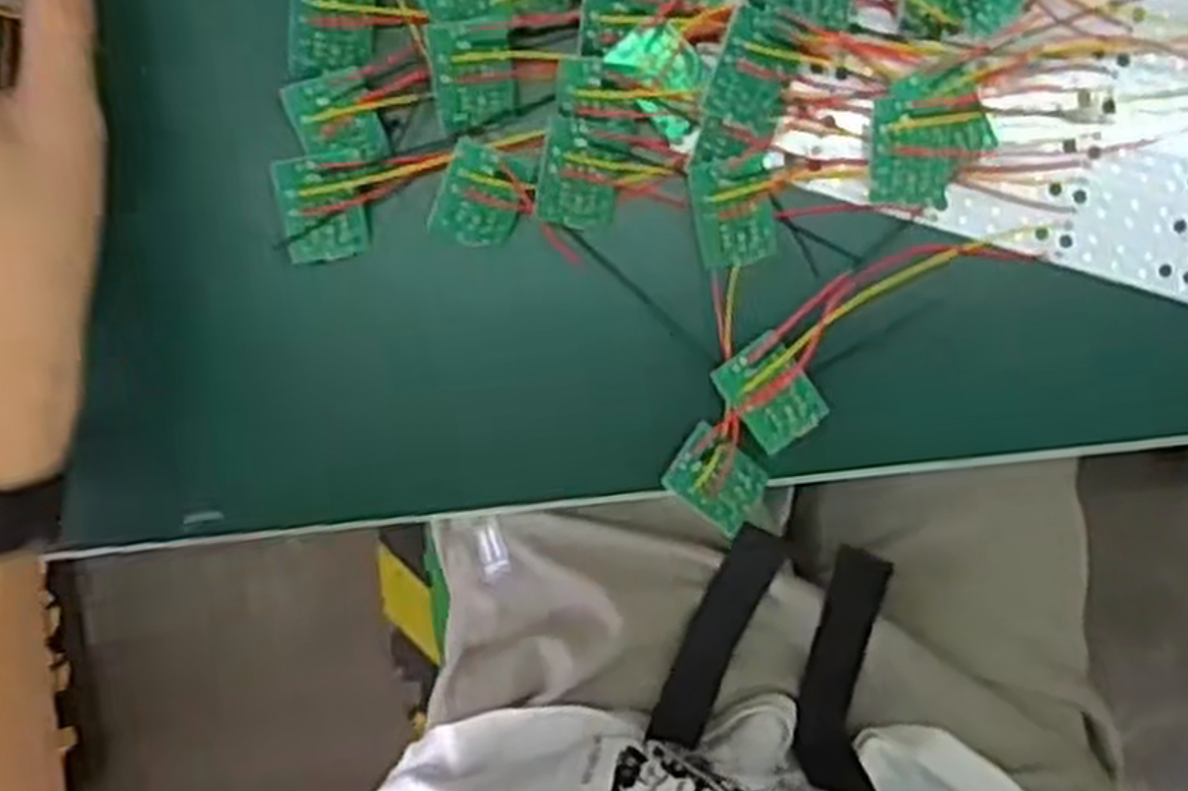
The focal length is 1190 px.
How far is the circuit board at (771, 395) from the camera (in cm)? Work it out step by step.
Edges: (742, 348), (801, 440)
Physical span: about 3.7 cm
Apparent span = sqrt((801 - 742)^2 + (440 - 348)^2) = 109 px
Depth = focal length * physical span / apparent span = 1190 * 3.7 / 109 = 40.4 cm
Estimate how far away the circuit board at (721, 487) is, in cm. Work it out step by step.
Edges: (680, 447), (759, 507)
Physical span: about 3.4 cm
Apparent span = sqrt((759 - 680)^2 + (507 - 447)^2) = 99 px
Depth = focal length * physical span / apparent span = 1190 * 3.4 / 99 = 40.9 cm
